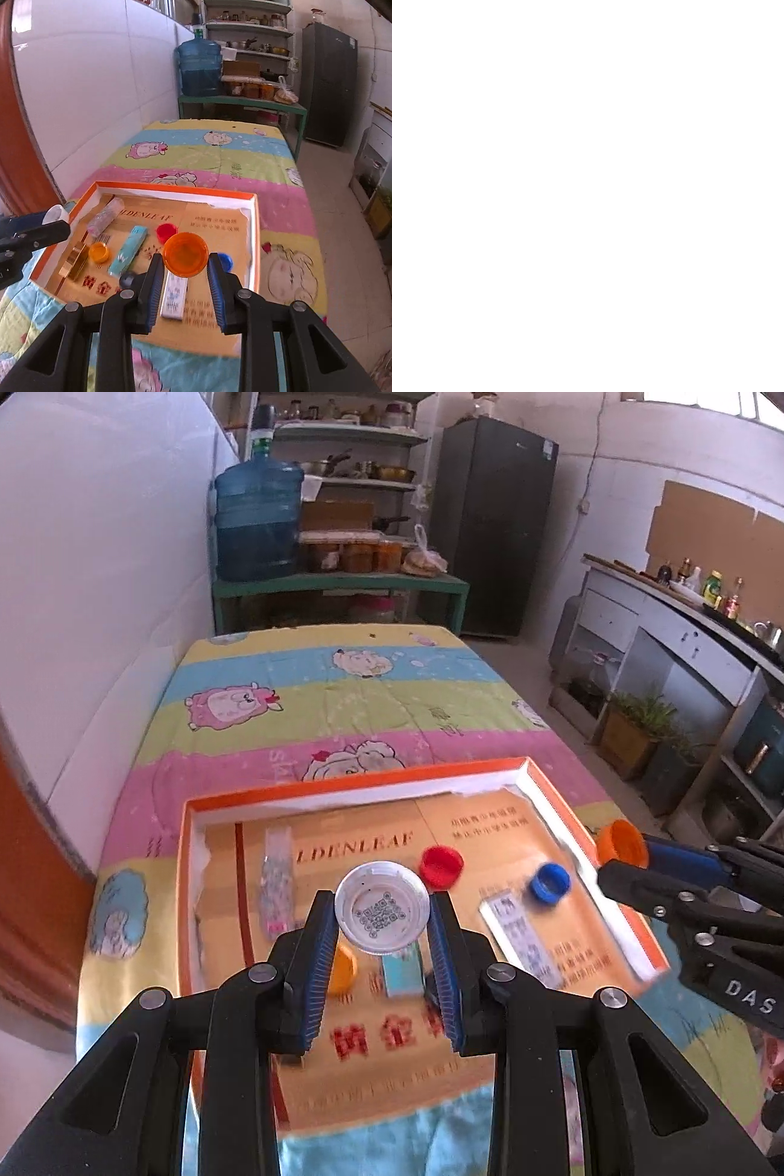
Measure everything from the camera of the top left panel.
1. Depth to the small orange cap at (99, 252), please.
23.2 cm
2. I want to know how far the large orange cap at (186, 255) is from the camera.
11.8 cm
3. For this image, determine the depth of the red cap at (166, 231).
25.4 cm
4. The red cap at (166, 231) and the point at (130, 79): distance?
57.7 cm
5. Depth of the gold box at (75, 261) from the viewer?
21.0 cm
